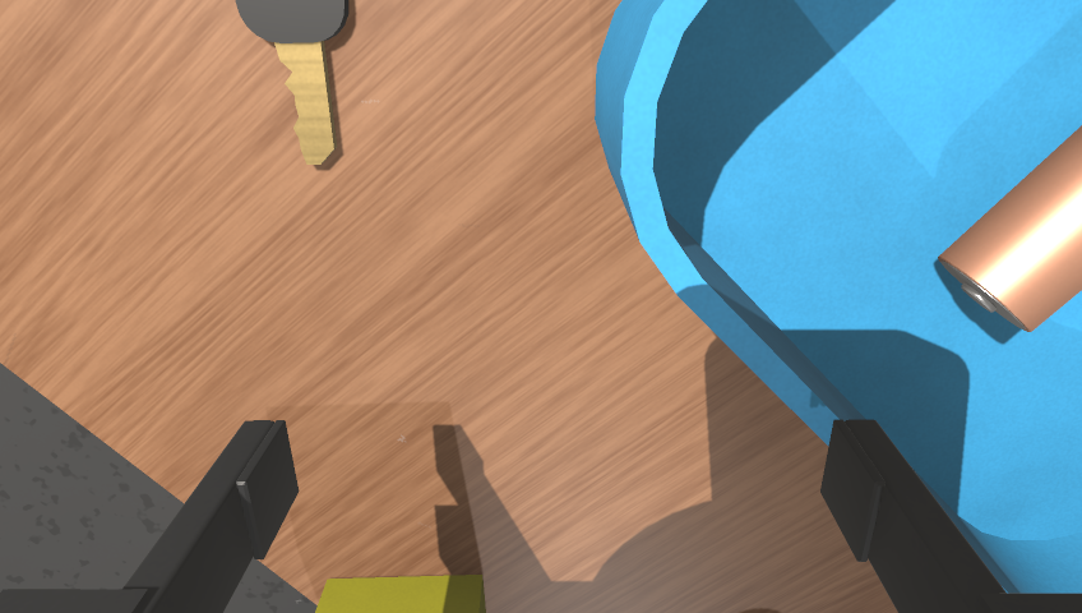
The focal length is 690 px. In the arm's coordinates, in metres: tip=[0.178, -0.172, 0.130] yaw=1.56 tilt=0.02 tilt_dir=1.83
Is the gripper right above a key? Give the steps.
Key: at (305, 61)
Spot straight below the gripper: (551, 309)
Error right in the image ≈ -0.044 m
Error up in the image ≈ 0.052 m
Image right, in the arm's axes = (cos(yaw), sin(yaw)) = (cos(1.56), sin(1.56)) = (0.011, 1.000)
Image up, in the arm's axes = (-sin(yaw), cos(yaw)) = (-1.000, 0.011)
Move = error right · image right + error up · image up = -0.044 · (0.011, 1.000) + 0.052 · (-1.000, 0.011) = (-0.052, -0.043) m
Goal = tip + move = (0.178, -0.172) + (-0.052, -0.043) = (0.126, -0.215) m
Distance to move = √((-0.052)² + (-0.043)²) = 0.067 m
Lined up (within 0.02 m)? 0.067 ≥ 0.02, so no
